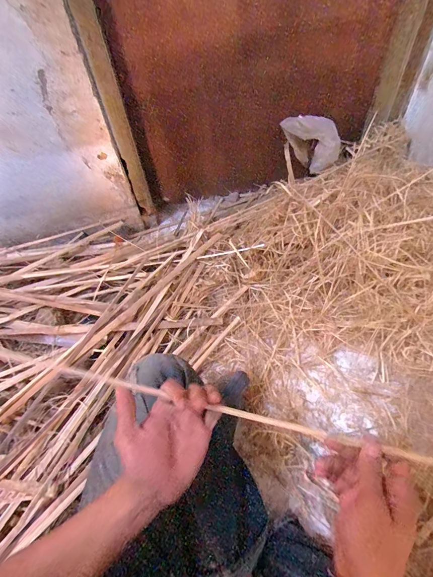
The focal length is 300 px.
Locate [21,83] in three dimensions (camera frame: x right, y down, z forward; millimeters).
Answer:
(-605, -638, 929)

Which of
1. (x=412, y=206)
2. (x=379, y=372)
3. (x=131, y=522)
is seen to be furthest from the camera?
(x=412, y=206)

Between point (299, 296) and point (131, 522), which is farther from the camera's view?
point (299, 296)

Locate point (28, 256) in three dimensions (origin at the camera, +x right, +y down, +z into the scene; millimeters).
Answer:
(-608, -105, 966)

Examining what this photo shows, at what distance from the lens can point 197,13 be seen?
86.2cm

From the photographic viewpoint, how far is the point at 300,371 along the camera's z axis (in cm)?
71.5

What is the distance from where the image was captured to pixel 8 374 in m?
0.72

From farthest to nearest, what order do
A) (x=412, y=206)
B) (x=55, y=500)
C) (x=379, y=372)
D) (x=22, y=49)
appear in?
(x=22, y=49) → (x=412, y=206) → (x=379, y=372) → (x=55, y=500)

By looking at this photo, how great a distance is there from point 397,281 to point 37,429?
0.88 meters

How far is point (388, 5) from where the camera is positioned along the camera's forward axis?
2.824 feet

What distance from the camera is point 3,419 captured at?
0.65m

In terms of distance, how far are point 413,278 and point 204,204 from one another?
74.5 centimetres

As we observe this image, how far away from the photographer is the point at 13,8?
0.62 metres

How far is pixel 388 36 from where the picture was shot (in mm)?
900

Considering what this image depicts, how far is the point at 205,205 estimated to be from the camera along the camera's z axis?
1.15m

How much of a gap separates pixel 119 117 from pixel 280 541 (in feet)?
3.36

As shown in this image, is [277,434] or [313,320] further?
[313,320]

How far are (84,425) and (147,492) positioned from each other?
14.92 inches

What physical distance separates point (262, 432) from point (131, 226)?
78.7 centimetres

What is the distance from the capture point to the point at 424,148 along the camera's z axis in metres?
0.90

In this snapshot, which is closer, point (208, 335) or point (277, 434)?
point (277, 434)

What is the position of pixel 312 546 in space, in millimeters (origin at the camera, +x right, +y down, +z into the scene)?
(150, 402, 466)

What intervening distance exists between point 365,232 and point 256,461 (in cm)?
59.1
